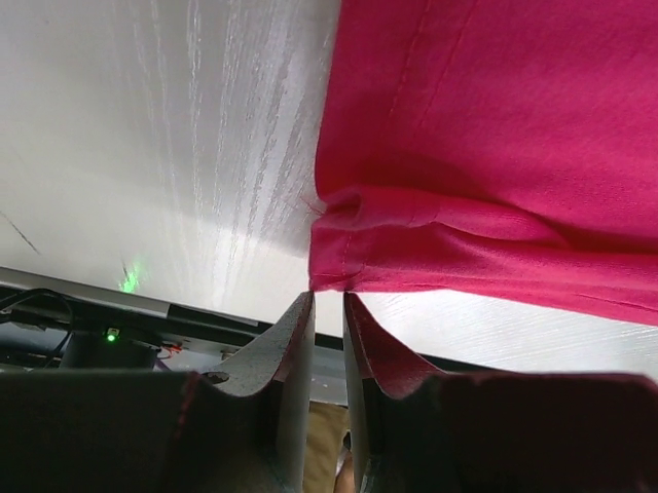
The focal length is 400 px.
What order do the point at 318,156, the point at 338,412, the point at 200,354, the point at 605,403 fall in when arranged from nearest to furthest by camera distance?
the point at 605,403 → the point at 318,156 → the point at 200,354 → the point at 338,412

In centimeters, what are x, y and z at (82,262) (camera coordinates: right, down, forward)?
(-12.3, 0.5, 19.8)

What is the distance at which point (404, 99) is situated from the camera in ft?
0.241

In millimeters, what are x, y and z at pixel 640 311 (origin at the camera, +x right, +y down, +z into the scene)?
(108, 21, 140)

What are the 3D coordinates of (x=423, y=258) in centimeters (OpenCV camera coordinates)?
(2.7, 0.2, 11.7)

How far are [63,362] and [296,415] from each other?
264 millimetres

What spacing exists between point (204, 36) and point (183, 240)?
0.325ft

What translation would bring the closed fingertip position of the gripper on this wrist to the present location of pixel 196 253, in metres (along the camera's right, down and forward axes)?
(-0.055, -0.017, 0.019)

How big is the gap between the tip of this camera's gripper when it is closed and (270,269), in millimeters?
36

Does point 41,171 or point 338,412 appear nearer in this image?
point 41,171

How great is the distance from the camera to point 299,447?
9.1cm

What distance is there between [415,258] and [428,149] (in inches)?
1.65

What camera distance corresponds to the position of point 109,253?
0.182 meters

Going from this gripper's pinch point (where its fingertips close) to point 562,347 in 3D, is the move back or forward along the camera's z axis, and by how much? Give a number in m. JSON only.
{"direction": "forward", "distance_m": 0.077}

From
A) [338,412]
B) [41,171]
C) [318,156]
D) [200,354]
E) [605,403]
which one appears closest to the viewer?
[605,403]

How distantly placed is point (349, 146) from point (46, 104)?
0.072m

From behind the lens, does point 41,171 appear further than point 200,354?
No

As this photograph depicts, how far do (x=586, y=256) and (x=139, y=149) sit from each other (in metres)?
0.120

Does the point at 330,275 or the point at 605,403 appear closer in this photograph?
the point at 605,403

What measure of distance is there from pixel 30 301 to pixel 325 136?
0.943ft

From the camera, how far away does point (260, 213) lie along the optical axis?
0.129 metres

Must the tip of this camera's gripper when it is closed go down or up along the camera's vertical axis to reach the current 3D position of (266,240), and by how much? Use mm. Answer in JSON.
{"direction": "up", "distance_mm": 22}

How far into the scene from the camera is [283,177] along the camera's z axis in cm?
10.9

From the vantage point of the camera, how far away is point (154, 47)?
75 millimetres

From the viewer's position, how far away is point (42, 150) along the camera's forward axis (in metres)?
0.112

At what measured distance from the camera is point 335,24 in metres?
0.066

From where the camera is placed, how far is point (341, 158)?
0.089 metres
